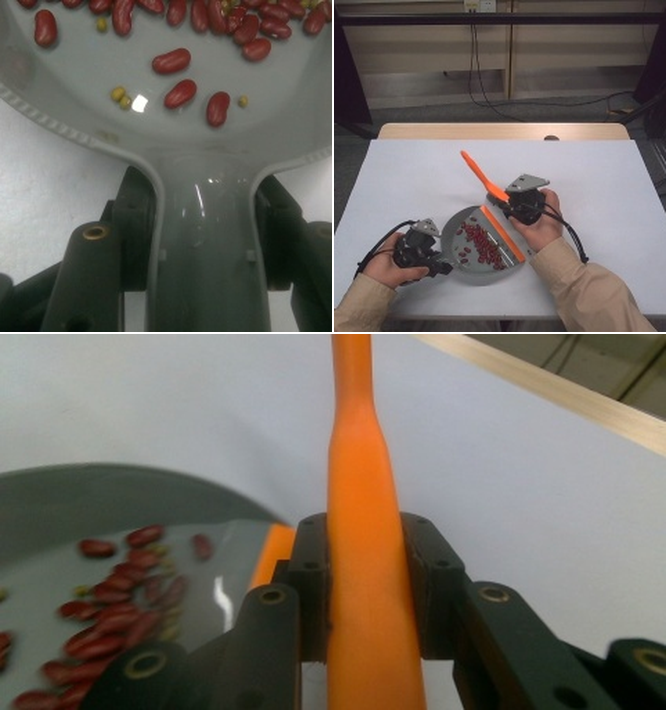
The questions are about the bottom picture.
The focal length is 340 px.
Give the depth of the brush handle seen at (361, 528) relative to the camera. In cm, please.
9.5
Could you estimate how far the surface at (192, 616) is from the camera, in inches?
5.7
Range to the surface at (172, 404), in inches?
9.2
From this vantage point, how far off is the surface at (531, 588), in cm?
17.0
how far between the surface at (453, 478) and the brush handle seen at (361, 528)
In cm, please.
13.9
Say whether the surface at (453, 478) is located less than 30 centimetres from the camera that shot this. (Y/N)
Y
